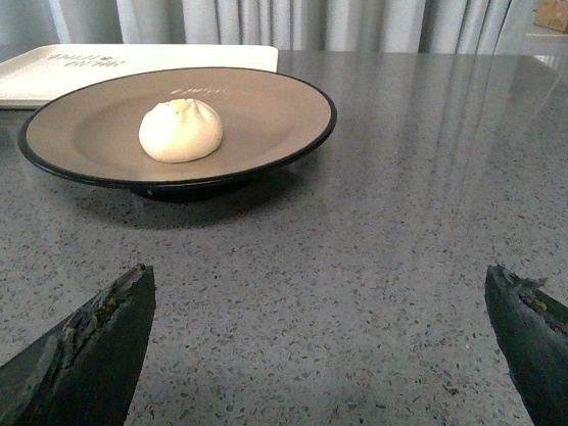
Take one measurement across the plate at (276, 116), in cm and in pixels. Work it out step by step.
Actual size ~ 21.0 cm
Edges: (18, 143), (335, 115)
Size in pixels = sqrt((335 - 18)**2 + (143 - 115)**2) = 318 px
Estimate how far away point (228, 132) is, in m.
0.338
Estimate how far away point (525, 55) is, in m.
0.659
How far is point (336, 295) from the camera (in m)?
0.209
